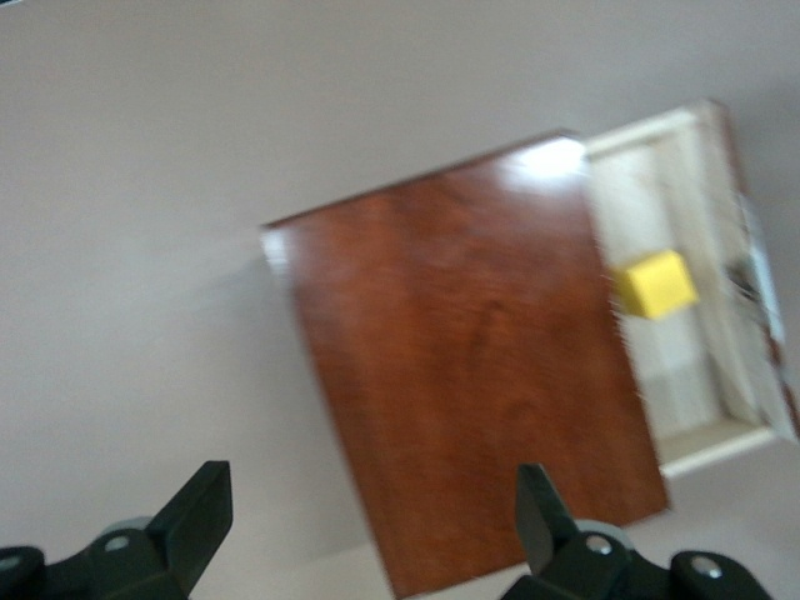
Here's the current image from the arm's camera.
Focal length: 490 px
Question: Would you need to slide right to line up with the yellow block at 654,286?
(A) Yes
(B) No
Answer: A

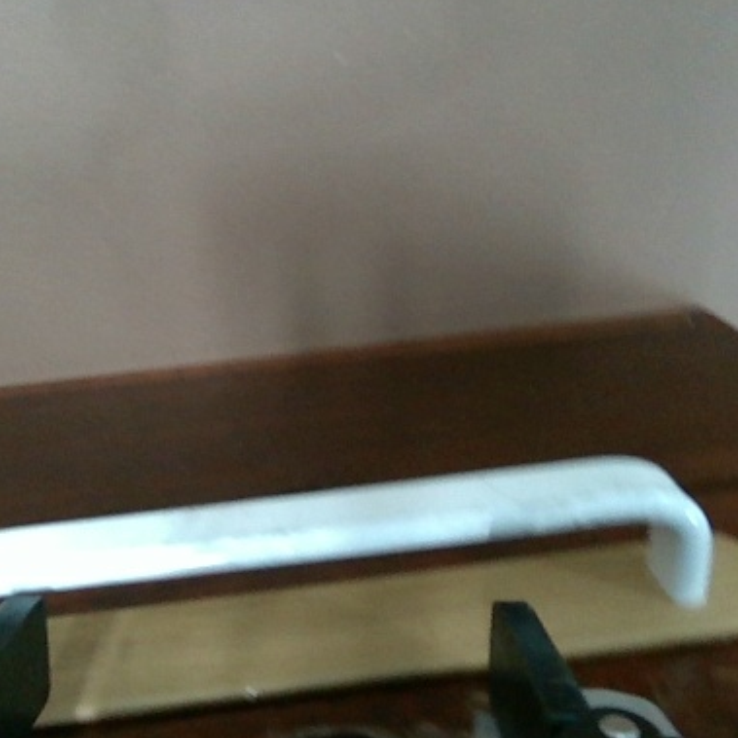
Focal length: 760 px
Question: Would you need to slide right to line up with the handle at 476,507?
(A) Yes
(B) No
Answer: A

